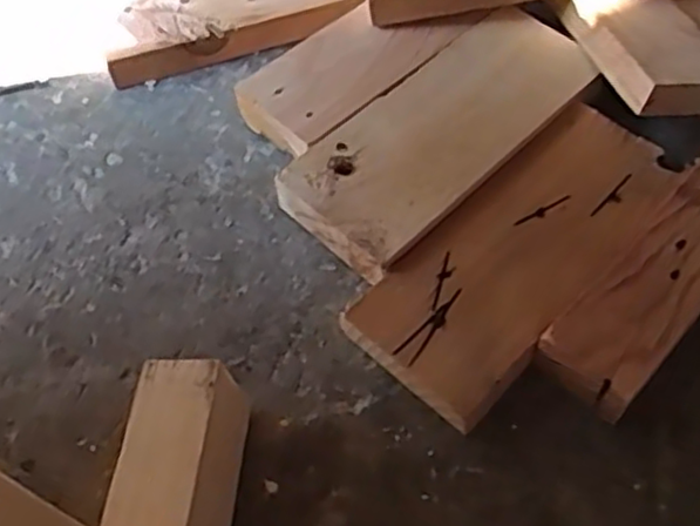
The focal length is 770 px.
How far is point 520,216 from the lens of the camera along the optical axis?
409mm

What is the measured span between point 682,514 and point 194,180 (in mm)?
314

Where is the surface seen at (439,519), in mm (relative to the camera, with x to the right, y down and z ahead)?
(40, 115, 342)

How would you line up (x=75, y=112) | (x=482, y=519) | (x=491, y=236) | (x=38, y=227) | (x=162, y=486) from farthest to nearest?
(x=75, y=112)
(x=38, y=227)
(x=491, y=236)
(x=482, y=519)
(x=162, y=486)

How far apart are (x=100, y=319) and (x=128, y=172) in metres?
0.10

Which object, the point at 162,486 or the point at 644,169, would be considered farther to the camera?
the point at 644,169

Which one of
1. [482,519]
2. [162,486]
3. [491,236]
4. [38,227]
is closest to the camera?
[162,486]

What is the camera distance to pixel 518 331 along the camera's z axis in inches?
14.42

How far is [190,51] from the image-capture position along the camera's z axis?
49.6cm

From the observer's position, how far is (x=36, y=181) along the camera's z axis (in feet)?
1.51

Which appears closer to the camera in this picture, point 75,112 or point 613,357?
point 613,357

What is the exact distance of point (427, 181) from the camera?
16.24 inches

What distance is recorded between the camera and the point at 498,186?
0.42 meters

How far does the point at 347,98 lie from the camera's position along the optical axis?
0.45 meters

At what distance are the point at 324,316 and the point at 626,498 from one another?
6.72 inches

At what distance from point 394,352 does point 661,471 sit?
13.7 centimetres

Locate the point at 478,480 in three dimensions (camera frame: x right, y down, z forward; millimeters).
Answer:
(59, 100, 351)

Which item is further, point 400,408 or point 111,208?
point 111,208

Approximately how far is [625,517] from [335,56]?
30.5 centimetres

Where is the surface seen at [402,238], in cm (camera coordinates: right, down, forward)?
(2.7, -1.2, 39.2)

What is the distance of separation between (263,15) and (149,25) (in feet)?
0.24

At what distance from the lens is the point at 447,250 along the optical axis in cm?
39.5

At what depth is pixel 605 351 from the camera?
0.35 m
